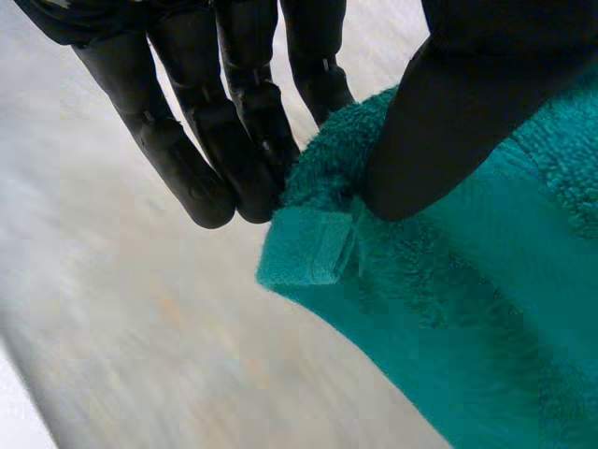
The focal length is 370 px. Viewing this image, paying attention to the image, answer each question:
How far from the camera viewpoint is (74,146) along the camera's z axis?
2.092 feet

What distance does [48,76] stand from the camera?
68.8 centimetres

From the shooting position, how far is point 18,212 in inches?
23.64

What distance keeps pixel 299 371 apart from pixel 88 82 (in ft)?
2.10

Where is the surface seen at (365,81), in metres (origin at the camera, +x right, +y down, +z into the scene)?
(0.120, -0.265, 0.665)

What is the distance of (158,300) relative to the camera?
556 millimetres

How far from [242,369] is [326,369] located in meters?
0.12

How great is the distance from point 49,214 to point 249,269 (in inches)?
13.68

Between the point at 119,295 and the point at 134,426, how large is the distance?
186mm

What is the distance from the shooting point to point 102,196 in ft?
2.00

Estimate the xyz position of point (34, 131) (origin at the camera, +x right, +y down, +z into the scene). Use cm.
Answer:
(-47.5, -17.2, 65.0)

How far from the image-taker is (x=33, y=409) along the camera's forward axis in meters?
0.51

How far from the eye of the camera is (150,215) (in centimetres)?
59.6

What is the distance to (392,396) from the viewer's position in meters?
0.50

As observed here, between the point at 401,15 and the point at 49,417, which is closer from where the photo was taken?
the point at 49,417
